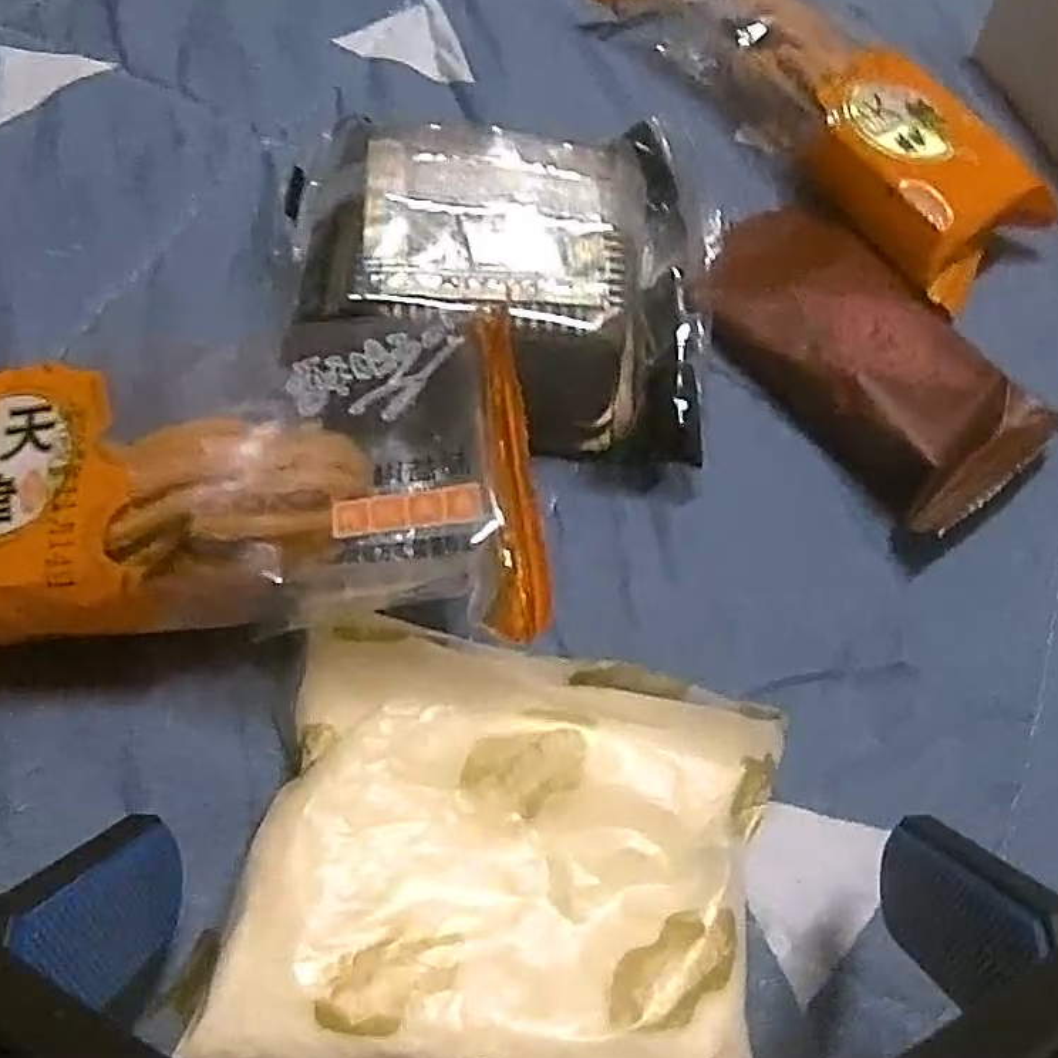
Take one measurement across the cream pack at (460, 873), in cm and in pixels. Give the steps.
True size ~ 7.2 cm
Edges: (253, 851), (743, 904)
Apparent size = sqrt((743 - 253)**2 + (904 - 851)**2) = 493 px
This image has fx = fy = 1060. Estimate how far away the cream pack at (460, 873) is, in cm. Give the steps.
Depth = focal length * true size / apparent size = 1060 * 7.2 / 493 = 15.5 cm
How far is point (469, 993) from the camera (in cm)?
13.7
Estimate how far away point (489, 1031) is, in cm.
13.4
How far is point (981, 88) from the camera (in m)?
0.287
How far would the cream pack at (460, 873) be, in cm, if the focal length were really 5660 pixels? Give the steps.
Depth = focal length * true size / apparent size = 5660 * 7.2 / 493 = 82.7 cm
